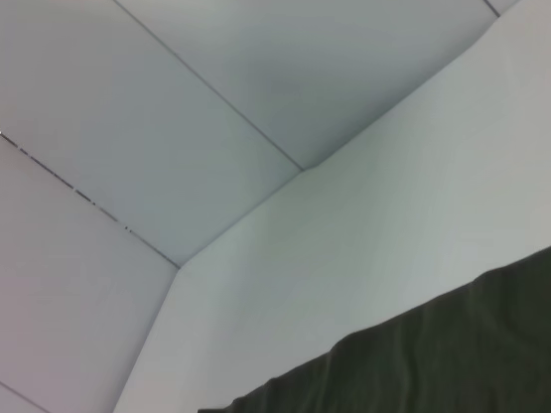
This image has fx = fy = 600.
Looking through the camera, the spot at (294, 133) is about 105 centimetres away.
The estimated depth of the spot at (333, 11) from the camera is 90 centimetres.
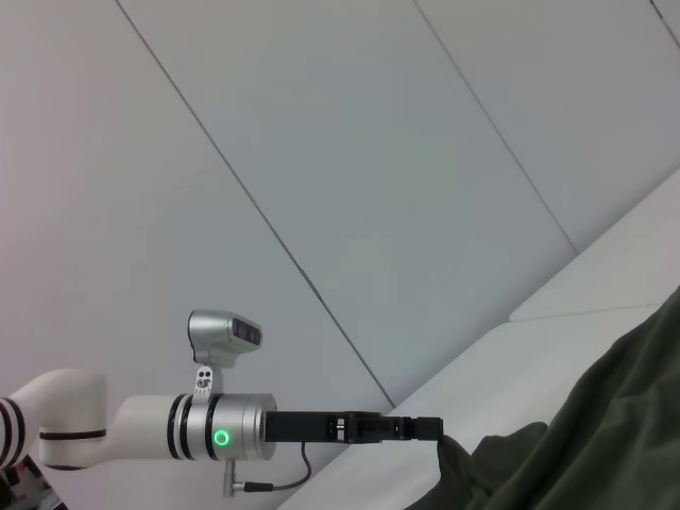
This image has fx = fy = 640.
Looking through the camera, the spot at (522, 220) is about 105 centimetres away.
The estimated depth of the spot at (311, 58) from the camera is 96 centimetres.
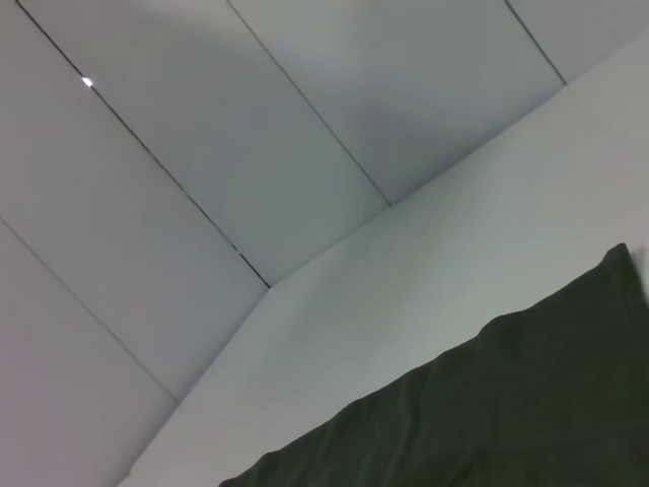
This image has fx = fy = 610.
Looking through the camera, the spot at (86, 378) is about 112 centimetres away.
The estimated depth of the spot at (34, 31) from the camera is 135 centimetres.
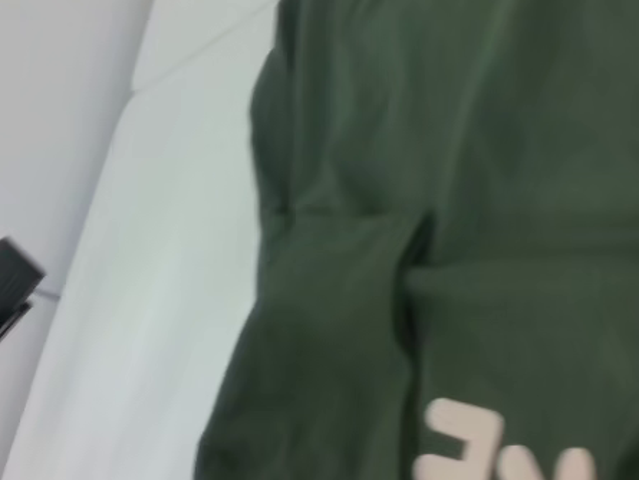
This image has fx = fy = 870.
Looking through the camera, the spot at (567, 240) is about 29 centimetres away.
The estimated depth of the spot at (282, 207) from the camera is 46 centimetres.
